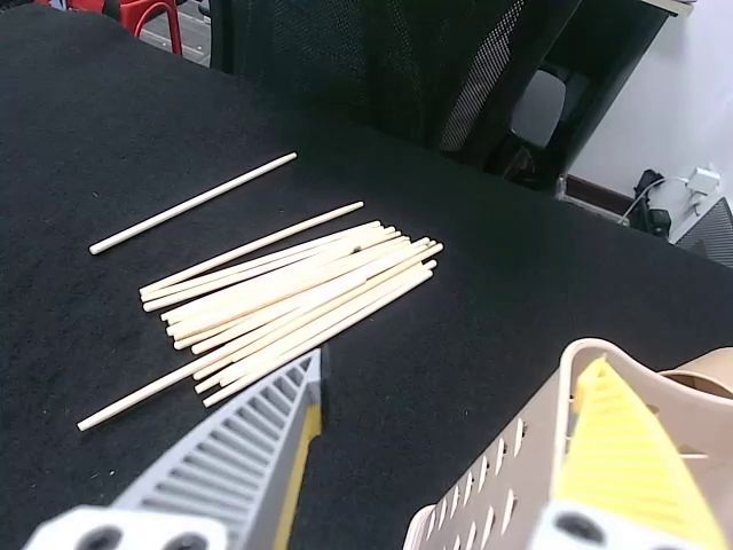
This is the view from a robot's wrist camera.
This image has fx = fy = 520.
Q: What is the depth value of the chopsticks located at x=299, y=303?
A: about 38 centimetres
Q: how far away is the point at x=71, y=486 from the camera in this shot
A: about 27 centimetres
Q: Need the camera-distance difference: the point at x=102, y=110 minus the point at x=306, y=426.
A: about 37 centimetres
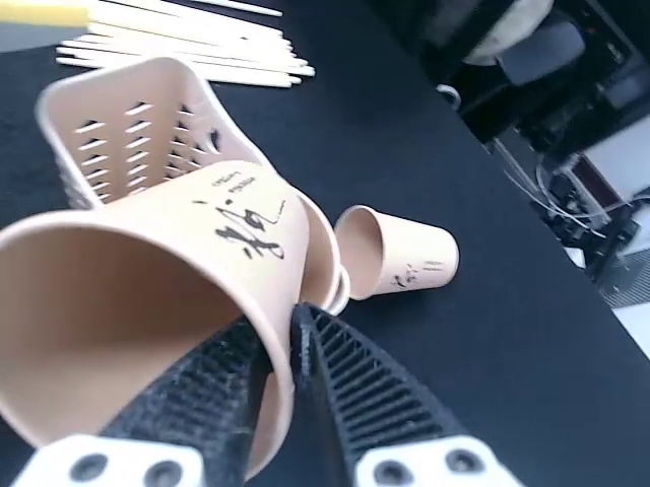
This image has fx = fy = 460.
Q: What is the depth value of the point at x=306, y=79?
A: about 47 centimetres
Q: how far away is the point at x=548, y=405 from the camera in this shot
A: about 44 centimetres
Q: Need the camera-distance difference: the point at x=465, y=220 minus the point at x=192, y=422.
A: about 40 centimetres
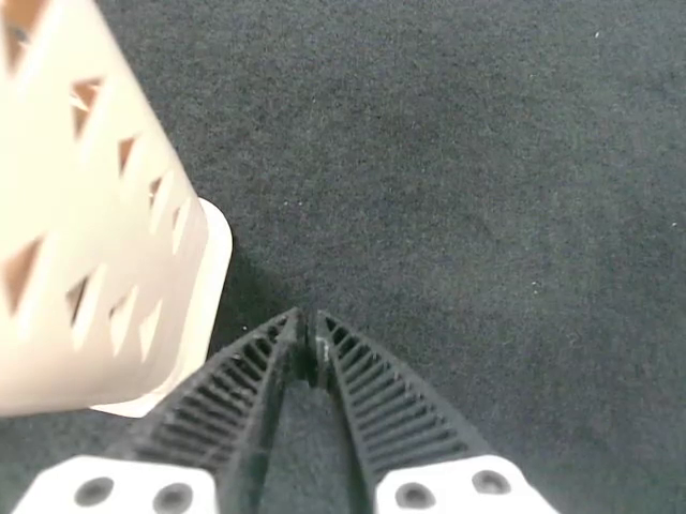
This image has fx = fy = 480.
Q: What is the depth value of the point at x=389, y=103?
A: about 19 centimetres
Q: how far away is the point at x=632, y=410 from the camera in this shot
A: about 16 centimetres
